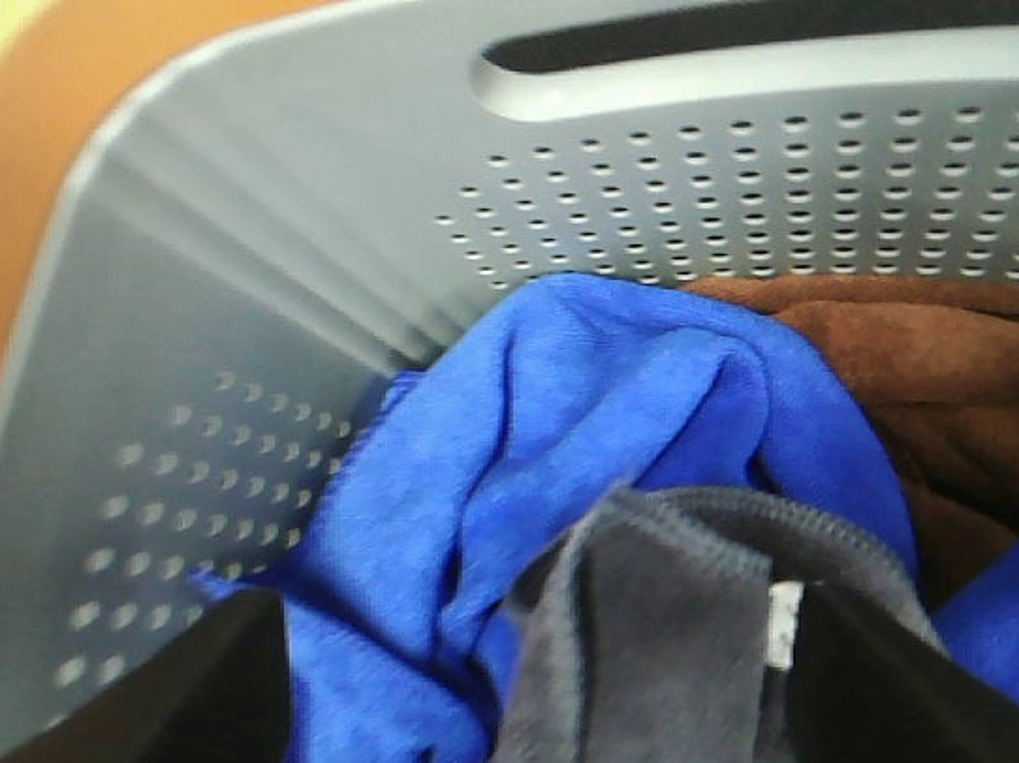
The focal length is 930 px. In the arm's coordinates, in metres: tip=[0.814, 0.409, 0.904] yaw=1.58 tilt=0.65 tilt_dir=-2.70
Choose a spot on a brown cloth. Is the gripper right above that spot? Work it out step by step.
Brown cloth: pixel (954, 395)
Spot straight below the gripper: (581, 647)
Offset right in the picture ≈ 0.071 m
Offset up in the picture ≈ 0.058 m
Picture right, in the arm's axes = (cos(yaw), sin(yaw)) = (cos(1.58), sin(1.58)) = (-0.009, 1.000)
Picture up, in the arm's axes = (-sin(yaw), cos(yaw)) = (-1.000, -0.009)
Move = offset right * picture right + offset up * picture up = 0.071 * (-0.009, 1.000) + 0.058 * (-1.000, -0.009) = (-0.059, 0.070) m
New position = tip + move = (0.814, 0.409) + (-0.059, 0.070) = (0.755, 0.479) m
Distance to move = sqrt((-0.059)^2 + 0.070^2) = 0.092 m
Lined up (within 0.02 m)? 0.092 >= 0.02, so no
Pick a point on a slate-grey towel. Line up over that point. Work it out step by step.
Slate-grey towel: pixel (660, 722)
Spot straight below the gripper: (581, 647)
Offset right in the picture ≈ 0.011 m
Offset up in the picture ≈ -0.012 m
Picture right, in the arm's axes = (cos(yaw), sin(yaw)) = (cos(1.58), sin(1.58)) = (-0.009, 1.000)
Picture up, in the arm's axes = (-sin(yaw), cos(yaw)) = (-1.000, -0.009)
Move = offset right * picture right + offset up * picture up = 0.011 * (-0.009, 1.000) + (-0.012) * (-1.000, -0.009) = (0.012, 0.011) m
New position = tip + move = (0.814, 0.409) + (0.012, 0.011) = (0.826, 0.420) m
Distance to move = sqrt(0.012^2 + 0.011^2) = 0.016 m
Lined up before the move (within 0.02 m)? 0.016 < 0.02, so yes
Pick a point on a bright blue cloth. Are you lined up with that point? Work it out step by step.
Bright blue cloth: pixel (561, 433)
Spot straight below the gripper: (581, 647)
Offset right in the picture ≈ -0.022 m
Offset up in the picture ≈ 0.047 m
Picture right, in the arm's axes = (cos(yaw), sin(yaw)) = (cos(1.58), sin(1.58)) = (-0.009, 1.000)
Picture up, in the arm's axes = (-sin(yaw), cos(yaw)) = (-1.000, -0.009)
Move = offset right * picture right + offset up * picture up = -0.022 * (-0.009, 1.000) + 0.047 * (-1.000, -0.009) = (-0.047, -0.022) m
New position = tip + move = (0.814, 0.409) + (-0.047, -0.022) = (0.767, 0.387) m
Distance to move = sqrt((-0.047)^2 + (-0.022)^2) = 0.052 m
Lined up (within 0.02 m)? 0.052 >= 0.02, so no
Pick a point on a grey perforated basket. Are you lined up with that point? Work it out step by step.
Grey perforated basket: pixel (294, 245)
Spot straight below the gripper: (581, 647)
Offset right in the picture ≈ -0.074 m
Offset up in the picture ≈ 0.086 m
Picture right, in the arm's axes = (cos(yaw), sin(yaw)) = (cos(1.58), sin(1.58)) = (-0.009, 1.000)
Picture up, in the arm's axes = (-sin(yaw), cos(yaw)) = (-1.000, -0.009)
Move = offset right * picture right + offset up * picture up = -0.074 * (-0.009, 1.000) + 0.086 * (-1.000, -0.009) = (-0.085, -0.075) m
New position = tip + move = (0.814, 0.409) + (-0.085, -0.075) = (0.729, 0.334) m
Distance to move = sqrt((-0.085)^2 + (-0.075)^2) = 0.113 m
Lined up (within 0.02 m)? 0.113 >= 0.02, so no
